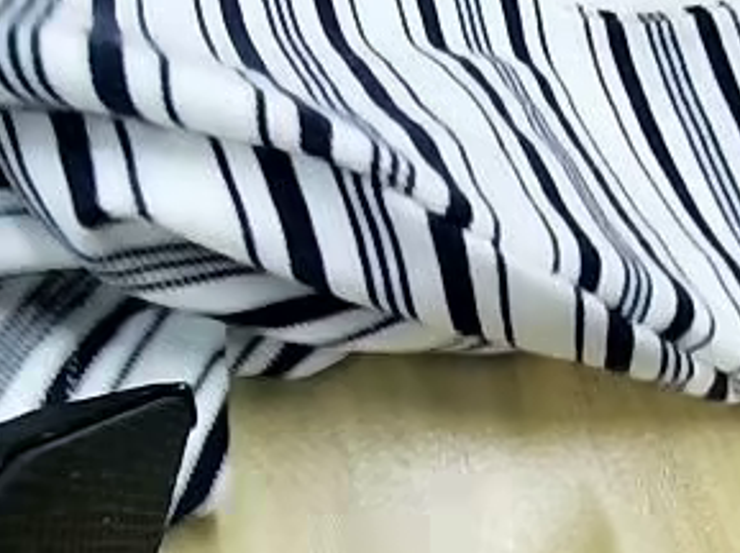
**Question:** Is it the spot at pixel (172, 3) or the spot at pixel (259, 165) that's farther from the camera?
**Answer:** spot at pixel (172, 3)

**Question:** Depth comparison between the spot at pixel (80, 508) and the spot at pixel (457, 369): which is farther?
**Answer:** spot at pixel (457, 369)

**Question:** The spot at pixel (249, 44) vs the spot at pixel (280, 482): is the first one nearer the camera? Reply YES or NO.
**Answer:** NO.

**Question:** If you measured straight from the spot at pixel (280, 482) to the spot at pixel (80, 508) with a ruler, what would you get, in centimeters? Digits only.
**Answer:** 5.8

